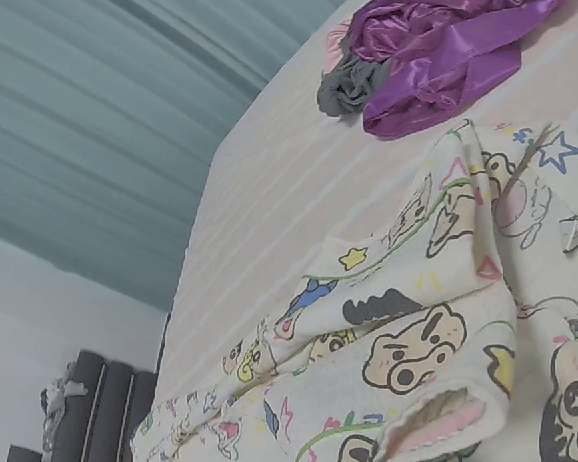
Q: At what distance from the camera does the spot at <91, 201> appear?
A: 188.7 cm
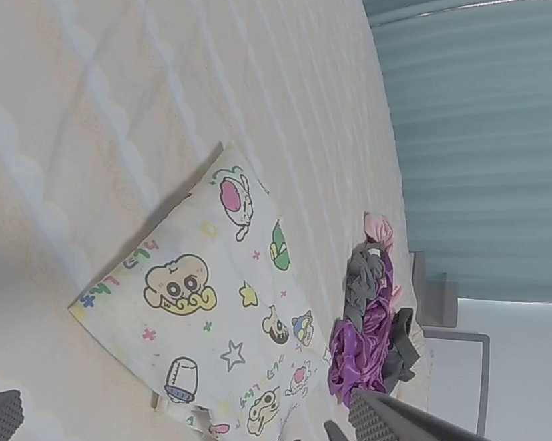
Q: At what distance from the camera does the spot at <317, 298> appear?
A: 52.3 cm
